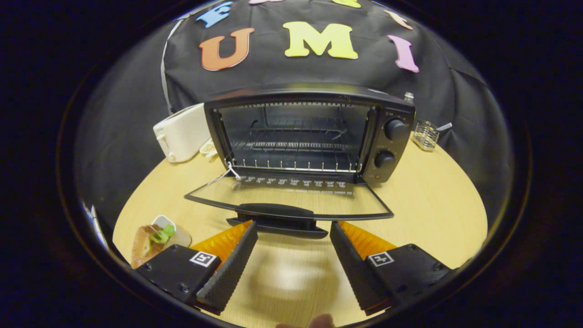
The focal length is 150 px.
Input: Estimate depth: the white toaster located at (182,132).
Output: I'd say 33.2 centimeters.
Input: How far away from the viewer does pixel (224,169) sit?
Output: It's 35.7 centimeters away.
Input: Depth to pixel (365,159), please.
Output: The depth is 23.5 centimeters.
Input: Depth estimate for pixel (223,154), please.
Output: 27.8 centimeters or so.
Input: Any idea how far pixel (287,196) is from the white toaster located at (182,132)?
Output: Roughly 37.8 centimeters.
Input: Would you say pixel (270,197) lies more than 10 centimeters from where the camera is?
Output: Yep.
